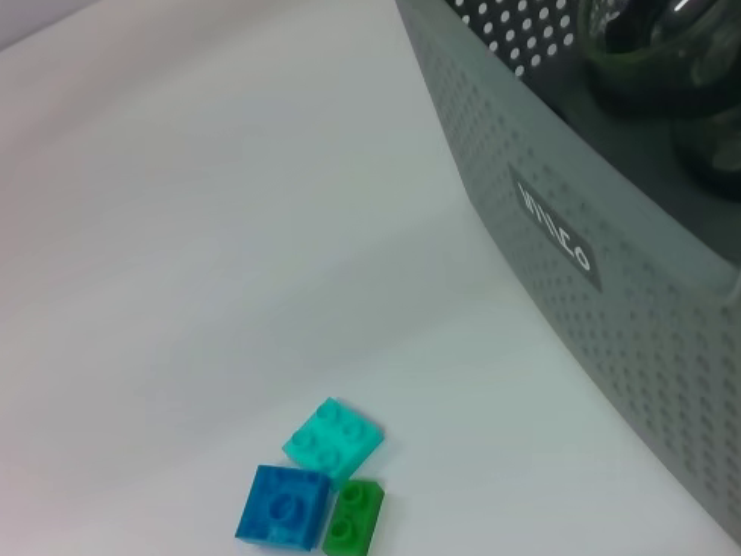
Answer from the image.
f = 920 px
| width across the teal block at [334, 438] | 32 millimetres |
